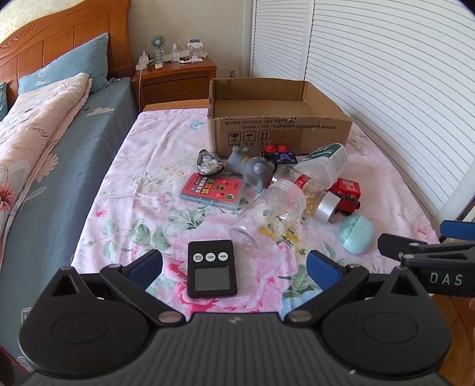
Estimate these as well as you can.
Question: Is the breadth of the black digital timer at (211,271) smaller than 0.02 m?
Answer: No.

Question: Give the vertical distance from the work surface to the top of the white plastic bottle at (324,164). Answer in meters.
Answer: Its top is 0.060 m up.

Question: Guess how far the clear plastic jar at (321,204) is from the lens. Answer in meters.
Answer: 0.258 m, roughly.

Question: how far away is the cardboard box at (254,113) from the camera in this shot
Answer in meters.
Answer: About 0.473 m from the camera.

